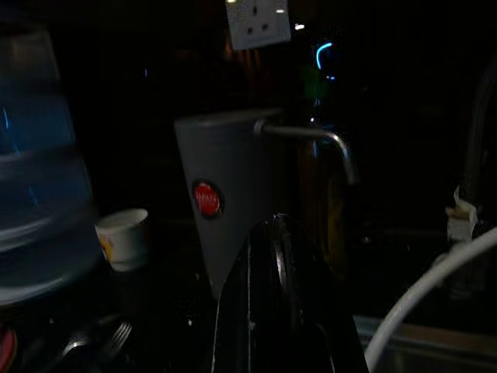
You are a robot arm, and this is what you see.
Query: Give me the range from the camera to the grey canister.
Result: 32.8 centimeters
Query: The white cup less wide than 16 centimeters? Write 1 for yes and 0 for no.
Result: 1
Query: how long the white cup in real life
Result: 10.9 centimeters
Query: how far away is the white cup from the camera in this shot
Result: 49.7 centimeters
